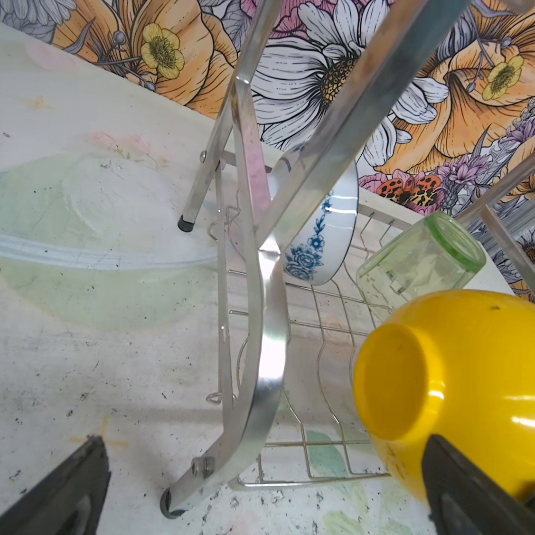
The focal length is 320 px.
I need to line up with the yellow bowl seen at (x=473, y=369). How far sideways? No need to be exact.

8 centimetres right

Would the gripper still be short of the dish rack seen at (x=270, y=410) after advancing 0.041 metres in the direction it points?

No

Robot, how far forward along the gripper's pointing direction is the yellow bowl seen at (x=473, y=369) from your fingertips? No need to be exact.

4 centimetres

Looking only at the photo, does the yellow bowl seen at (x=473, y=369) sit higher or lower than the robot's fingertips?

Higher

